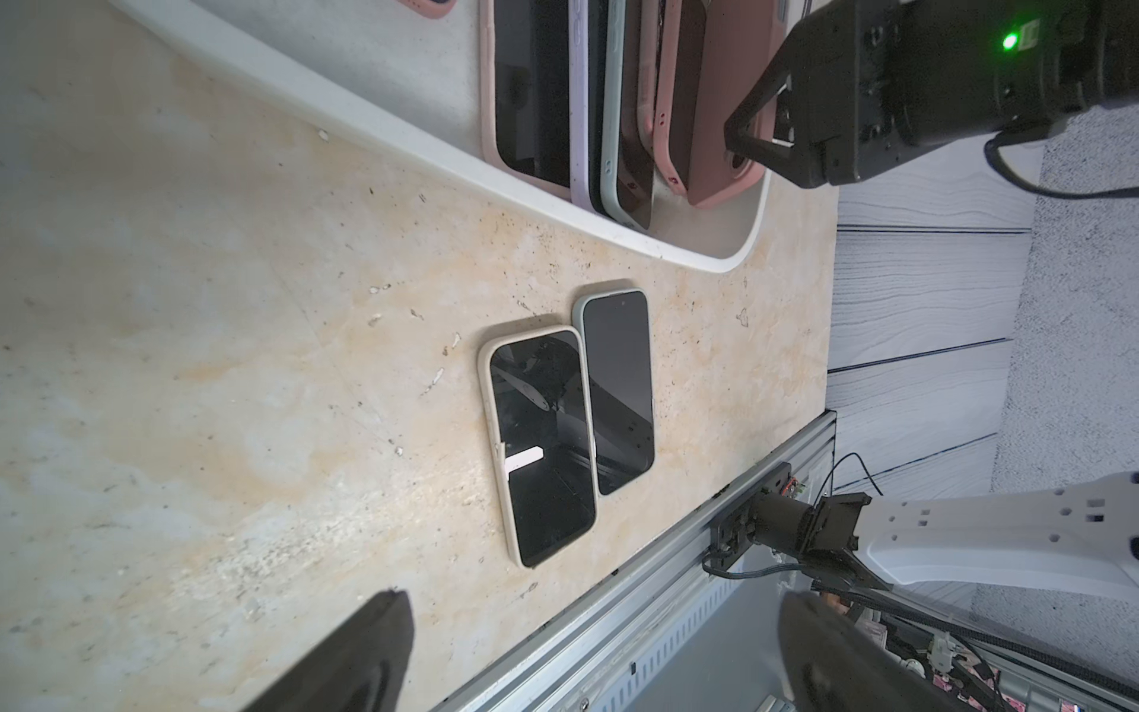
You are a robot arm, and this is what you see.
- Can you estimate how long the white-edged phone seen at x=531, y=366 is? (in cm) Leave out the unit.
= 14.7
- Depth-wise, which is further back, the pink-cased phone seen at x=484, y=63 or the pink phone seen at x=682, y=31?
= pink phone
